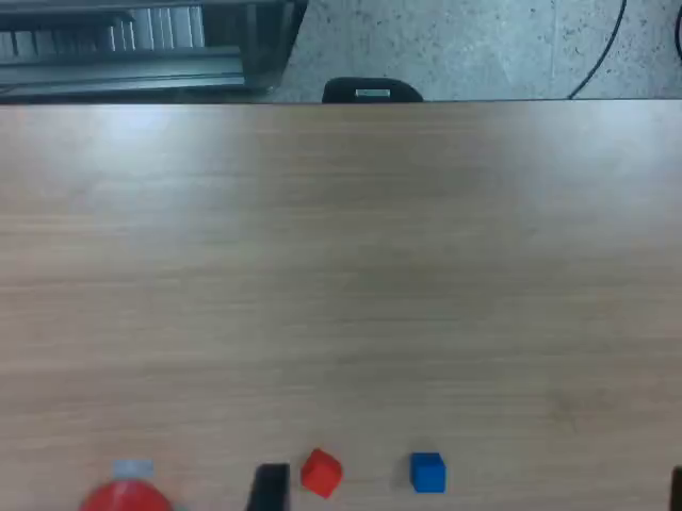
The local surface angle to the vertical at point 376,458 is 90 deg.
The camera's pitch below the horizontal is 79 deg.
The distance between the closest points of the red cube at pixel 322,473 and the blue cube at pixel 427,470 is 0.063m.
